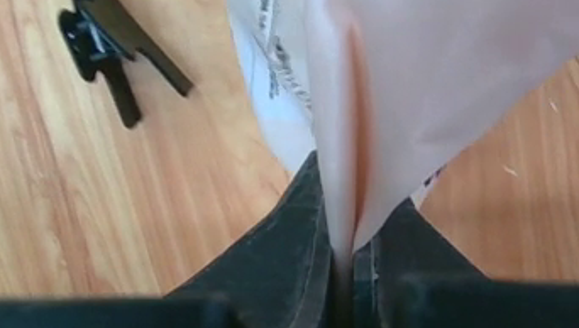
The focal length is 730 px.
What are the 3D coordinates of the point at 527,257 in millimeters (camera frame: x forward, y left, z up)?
(427, -141, -55)

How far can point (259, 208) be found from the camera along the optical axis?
416 mm

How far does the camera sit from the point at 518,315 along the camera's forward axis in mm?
33

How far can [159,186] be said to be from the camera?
0.41 m

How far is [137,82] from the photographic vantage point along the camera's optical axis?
390 mm

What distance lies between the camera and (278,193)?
1.352 feet

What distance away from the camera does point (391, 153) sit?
104 millimetres

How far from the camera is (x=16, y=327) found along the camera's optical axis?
0.115 ft

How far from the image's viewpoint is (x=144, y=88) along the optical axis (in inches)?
15.40

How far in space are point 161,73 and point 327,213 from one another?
29.7 centimetres

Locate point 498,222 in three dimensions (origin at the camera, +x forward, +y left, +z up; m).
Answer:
(0.420, -0.122, -0.033)

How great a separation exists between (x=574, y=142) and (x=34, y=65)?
0.30 meters

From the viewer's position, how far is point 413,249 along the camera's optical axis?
0.310 feet

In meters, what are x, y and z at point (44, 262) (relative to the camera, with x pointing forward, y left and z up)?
(0.425, 0.136, -0.054)

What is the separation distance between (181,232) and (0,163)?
10.4cm

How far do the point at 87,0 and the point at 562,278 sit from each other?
310 mm

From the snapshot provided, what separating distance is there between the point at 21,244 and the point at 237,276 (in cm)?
36.4
